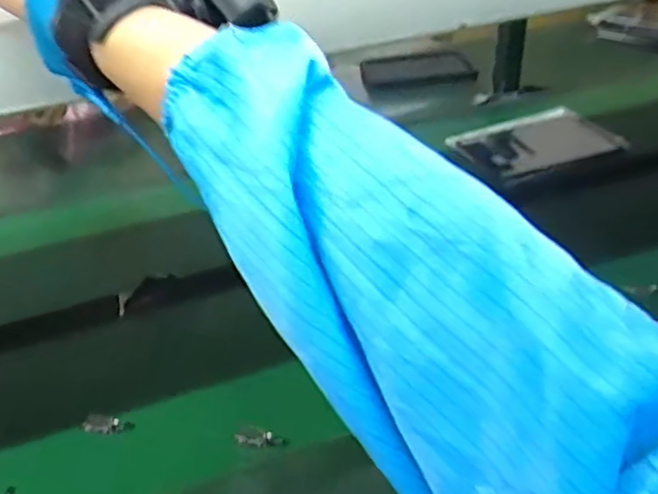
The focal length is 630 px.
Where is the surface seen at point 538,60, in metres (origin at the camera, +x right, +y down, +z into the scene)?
(0.489, -0.434, 1.458)

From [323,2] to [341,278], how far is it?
0.235 m

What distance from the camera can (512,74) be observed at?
3.981ft

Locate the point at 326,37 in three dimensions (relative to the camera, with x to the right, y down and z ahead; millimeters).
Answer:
(-1, -135, 402)

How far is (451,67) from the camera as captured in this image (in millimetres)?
1427

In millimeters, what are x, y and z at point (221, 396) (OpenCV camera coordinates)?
(-118, 165, 690)

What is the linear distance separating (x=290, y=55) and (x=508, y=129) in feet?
3.303

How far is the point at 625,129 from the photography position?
1154 millimetres

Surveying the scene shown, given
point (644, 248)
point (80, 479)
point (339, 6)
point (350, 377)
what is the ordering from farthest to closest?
point (644, 248) → point (80, 479) → point (339, 6) → point (350, 377)

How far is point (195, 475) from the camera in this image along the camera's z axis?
0.630m

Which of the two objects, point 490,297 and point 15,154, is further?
point 15,154

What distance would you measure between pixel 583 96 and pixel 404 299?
1244mm

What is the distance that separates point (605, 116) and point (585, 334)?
1145mm

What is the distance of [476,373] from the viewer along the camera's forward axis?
193mm

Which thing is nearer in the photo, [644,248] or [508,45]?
[644,248]

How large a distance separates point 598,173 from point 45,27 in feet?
3.088

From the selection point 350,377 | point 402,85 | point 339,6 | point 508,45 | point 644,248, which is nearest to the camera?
point 350,377

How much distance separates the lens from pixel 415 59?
4.933 feet

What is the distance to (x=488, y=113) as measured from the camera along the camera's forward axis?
1.234m

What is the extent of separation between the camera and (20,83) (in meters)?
0.357

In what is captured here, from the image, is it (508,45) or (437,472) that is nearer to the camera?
(437,472)

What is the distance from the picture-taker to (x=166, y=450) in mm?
660

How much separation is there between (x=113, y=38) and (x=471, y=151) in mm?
931
